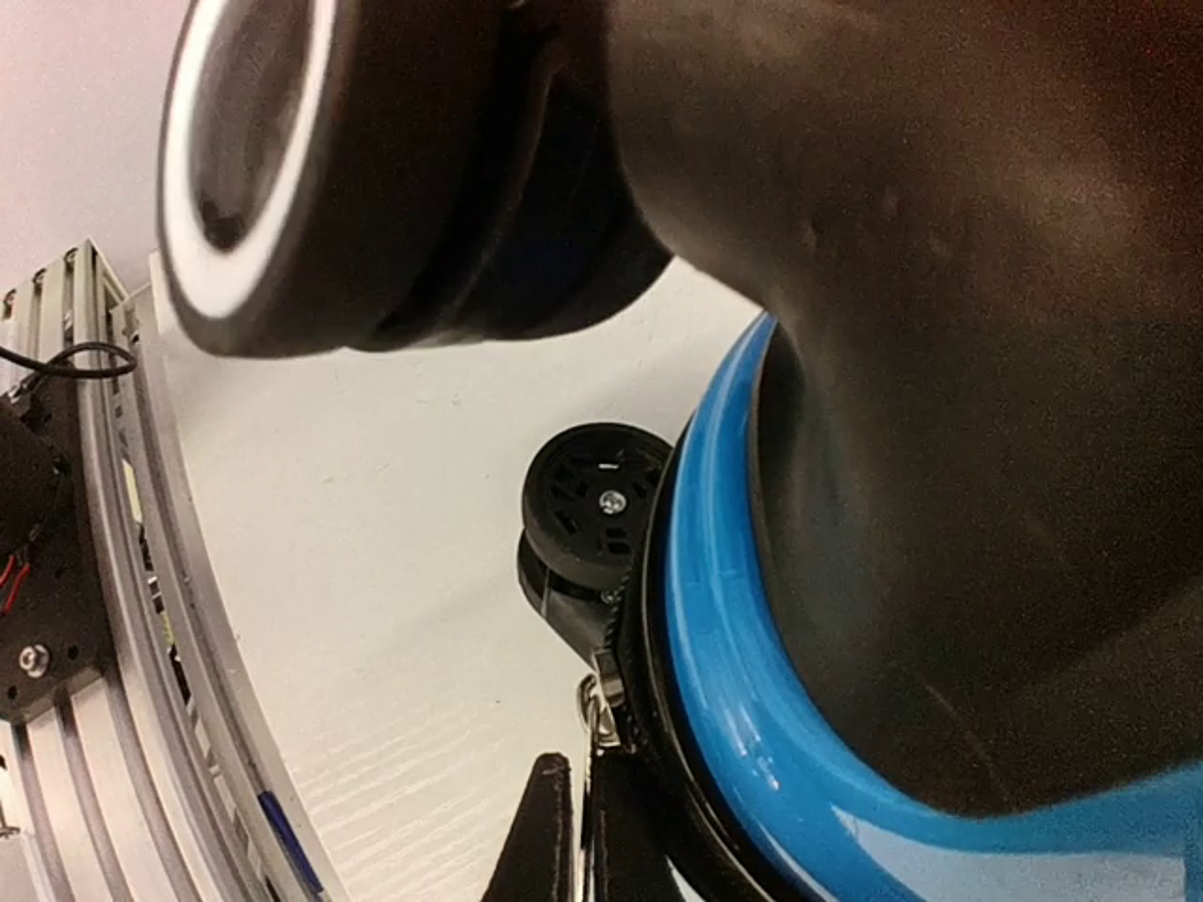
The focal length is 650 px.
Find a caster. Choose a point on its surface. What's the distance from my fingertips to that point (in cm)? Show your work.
Where the fingertips would meet: pixel (583, 781), depth ≈ 9.3 cm
Caster: pixel (591, 483), depth ≈ 20.9 cm
Forward = object depth - fingertip depth = 20.9 - 9.3 = 11.6 cm
Right of the fingertips ≈ 0.2 cm
Down from the fingertips ≈ -4.2 cm
Total distance = √(forward² + right² + down²) = √(11.6² + 0.2² + (-4.2)²) = 12.3 cm
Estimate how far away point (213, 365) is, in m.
0.296
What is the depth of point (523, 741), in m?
0.198
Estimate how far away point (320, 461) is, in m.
0.261
